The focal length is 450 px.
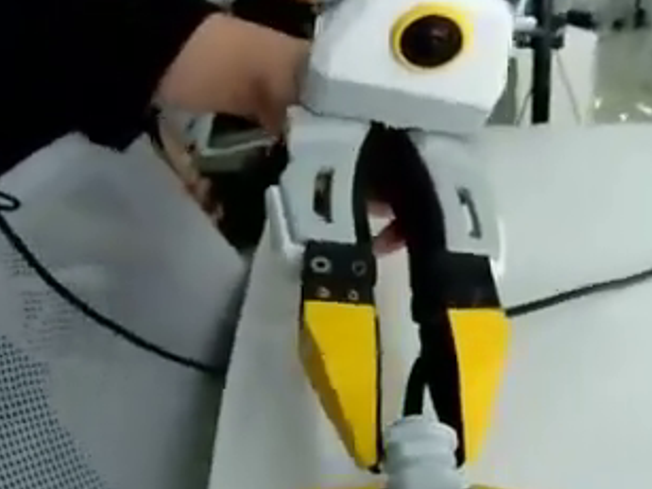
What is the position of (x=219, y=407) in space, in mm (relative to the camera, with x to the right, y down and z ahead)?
(-72, 103, 274)

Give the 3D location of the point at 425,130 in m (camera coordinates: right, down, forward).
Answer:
(0.041, -0.049, 0.185)

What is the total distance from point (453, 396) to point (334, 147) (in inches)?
4.01

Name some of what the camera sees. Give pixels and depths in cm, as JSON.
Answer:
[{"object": "gland", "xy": [423, 466], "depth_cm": 10.2}]

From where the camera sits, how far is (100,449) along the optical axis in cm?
18.7

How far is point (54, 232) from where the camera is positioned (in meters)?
0.225

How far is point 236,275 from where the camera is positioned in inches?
14.37

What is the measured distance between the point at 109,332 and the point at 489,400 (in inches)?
7.96

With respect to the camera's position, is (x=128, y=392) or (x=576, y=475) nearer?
(x=576, y=475)

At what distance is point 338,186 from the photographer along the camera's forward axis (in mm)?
162

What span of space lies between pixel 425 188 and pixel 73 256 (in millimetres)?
196

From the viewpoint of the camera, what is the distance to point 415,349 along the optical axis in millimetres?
262

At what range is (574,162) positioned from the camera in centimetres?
44.6

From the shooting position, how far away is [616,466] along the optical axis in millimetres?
162

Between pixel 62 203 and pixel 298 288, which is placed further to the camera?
pixel 298 288

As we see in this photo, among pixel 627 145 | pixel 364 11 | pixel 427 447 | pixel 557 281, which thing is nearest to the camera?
pixel 427 447

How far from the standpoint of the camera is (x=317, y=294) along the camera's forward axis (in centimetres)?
13.6

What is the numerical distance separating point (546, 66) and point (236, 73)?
1.984 feet
